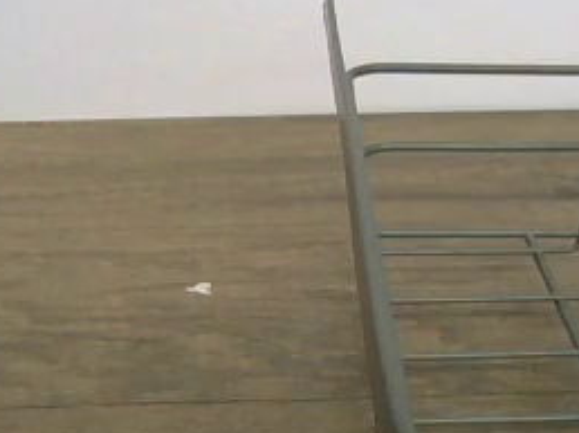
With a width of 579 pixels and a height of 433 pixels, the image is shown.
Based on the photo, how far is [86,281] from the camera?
349 millimetres

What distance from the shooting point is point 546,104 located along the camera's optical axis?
19.25 inches

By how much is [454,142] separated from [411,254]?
112 millimetres

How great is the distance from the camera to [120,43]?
1.524 ft

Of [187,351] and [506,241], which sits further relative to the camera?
[506,241]

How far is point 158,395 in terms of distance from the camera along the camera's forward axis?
0.289 meters

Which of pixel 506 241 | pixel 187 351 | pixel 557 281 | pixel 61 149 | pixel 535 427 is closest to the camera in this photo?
pixel 535 427

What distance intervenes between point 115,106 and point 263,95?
80mm

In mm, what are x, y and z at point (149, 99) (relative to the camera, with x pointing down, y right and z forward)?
(-62, -76, 480)

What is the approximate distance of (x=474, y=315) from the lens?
328mm

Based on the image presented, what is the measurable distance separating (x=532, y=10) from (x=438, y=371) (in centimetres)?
23.8

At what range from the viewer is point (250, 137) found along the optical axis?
1.513ft

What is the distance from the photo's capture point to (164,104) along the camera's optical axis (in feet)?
1.581

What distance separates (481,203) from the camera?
0.401 metres

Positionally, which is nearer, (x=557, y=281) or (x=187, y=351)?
(x=187, y=351)

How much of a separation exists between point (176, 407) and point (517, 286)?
0.143m

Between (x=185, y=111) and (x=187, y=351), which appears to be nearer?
(x=187, y=351)

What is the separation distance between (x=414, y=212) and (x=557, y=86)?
144mm

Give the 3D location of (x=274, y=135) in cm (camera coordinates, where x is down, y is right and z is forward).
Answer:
(-4.1, -0.8, 46.4)

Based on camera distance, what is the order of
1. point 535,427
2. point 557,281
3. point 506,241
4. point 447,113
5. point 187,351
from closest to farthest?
point 535,427
point 187,351
point 557,281
point 506,241
point 447,113

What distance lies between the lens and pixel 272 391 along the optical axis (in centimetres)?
29.1

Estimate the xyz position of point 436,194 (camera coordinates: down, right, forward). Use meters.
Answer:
(-0.010, 0.067, 0.408)

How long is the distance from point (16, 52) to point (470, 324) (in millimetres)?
281
